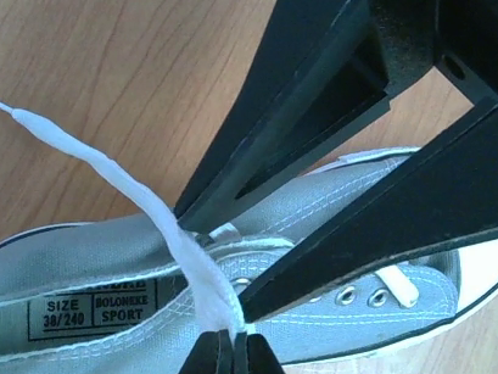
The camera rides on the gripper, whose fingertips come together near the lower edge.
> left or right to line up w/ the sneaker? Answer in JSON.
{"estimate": "left"}
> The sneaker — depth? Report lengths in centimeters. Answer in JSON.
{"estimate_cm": 18.6}
